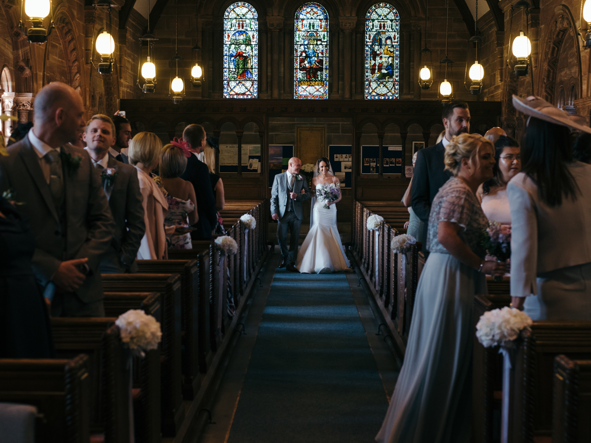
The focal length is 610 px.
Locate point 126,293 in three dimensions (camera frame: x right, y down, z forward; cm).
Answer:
(-76, 32, 273)

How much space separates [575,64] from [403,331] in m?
6.41

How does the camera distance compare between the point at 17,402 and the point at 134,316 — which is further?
the point at 134,316

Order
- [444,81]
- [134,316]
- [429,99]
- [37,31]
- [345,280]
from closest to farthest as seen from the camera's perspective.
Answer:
[134,316] < [37,31] < [345,280] < [444,81] < [429,99]

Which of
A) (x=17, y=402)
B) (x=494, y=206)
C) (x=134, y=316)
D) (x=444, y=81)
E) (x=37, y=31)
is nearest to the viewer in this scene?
(x=17, y=402)

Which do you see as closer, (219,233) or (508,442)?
(508,442)

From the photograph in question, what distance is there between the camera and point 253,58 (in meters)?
14.4

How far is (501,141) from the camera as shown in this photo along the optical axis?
11.6ft

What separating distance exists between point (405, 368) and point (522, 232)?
102 centimetres

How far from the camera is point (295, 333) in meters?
5.46

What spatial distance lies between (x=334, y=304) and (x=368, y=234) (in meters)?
1.75

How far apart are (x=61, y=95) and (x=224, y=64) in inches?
497

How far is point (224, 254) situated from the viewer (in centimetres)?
459

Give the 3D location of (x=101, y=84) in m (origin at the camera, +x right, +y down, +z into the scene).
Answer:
(-3.61, -2.55, 11.31)

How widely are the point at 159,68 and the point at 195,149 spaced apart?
10130mm

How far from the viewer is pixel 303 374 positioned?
4.31 meters

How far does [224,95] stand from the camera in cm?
1434

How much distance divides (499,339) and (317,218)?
6.79 m

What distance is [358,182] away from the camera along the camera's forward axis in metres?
11.3

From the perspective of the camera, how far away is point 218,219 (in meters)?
5.50

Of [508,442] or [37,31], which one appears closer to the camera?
[508,442]

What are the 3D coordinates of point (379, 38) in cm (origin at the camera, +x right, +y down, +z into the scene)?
(198, -433, 1448)

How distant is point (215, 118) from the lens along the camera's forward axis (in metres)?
11.6
